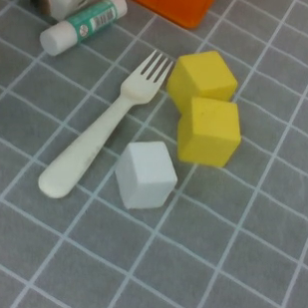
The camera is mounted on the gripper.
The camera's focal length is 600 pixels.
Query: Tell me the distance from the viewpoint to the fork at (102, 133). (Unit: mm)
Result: 419 millimeters
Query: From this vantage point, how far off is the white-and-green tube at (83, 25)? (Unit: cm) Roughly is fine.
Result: 47 centimeters
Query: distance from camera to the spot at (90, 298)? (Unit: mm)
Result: 357 millimeters
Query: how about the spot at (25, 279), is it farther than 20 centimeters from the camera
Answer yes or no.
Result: yes
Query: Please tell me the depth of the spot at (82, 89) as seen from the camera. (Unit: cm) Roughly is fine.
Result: 45 centimeters
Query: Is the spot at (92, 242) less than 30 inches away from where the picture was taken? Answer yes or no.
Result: yes
